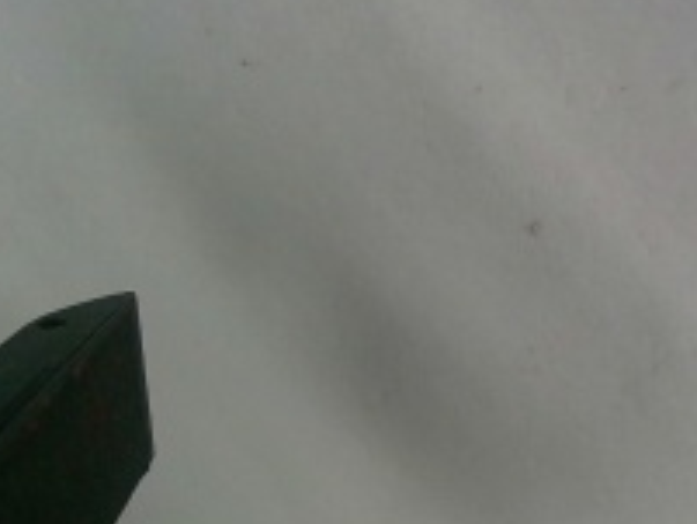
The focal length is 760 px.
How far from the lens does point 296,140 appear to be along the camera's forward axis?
0.136 m

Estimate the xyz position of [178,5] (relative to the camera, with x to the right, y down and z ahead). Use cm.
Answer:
(-2.9, -4.4, 13.4)

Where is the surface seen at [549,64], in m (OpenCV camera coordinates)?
(0.036, -0.035, 0.131)

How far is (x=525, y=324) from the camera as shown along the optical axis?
0.139 metres

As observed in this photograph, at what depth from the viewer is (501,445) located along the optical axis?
143 mm

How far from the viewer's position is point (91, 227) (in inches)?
5.59

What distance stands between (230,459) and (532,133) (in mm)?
84

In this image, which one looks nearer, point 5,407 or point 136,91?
point 5,407

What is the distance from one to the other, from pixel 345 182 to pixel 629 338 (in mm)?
61

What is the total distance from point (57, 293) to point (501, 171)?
85mm

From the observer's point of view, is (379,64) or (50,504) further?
(379,64)

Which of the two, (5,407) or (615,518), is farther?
(615,518)

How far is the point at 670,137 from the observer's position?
13.1cm

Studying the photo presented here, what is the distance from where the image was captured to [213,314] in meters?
0.143

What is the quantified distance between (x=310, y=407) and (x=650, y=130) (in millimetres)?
81

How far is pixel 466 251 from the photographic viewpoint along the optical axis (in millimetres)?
137

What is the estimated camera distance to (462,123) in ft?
0.438

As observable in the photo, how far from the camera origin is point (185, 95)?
13.7 centimetres

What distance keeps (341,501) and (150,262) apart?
0.193ft

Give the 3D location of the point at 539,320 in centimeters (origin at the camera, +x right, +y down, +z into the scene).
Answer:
(3.6, 1.1, 13.8)
